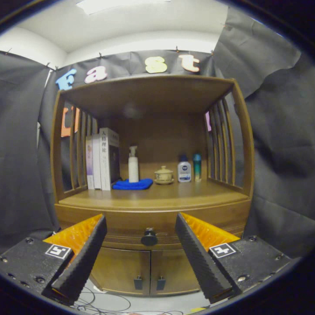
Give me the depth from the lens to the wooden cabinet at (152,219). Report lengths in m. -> 0.302
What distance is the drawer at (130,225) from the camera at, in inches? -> 11.8
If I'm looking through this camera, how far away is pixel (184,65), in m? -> 1.140
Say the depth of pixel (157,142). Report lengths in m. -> 0.771
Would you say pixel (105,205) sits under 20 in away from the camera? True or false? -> True.
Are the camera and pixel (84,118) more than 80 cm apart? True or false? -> False.
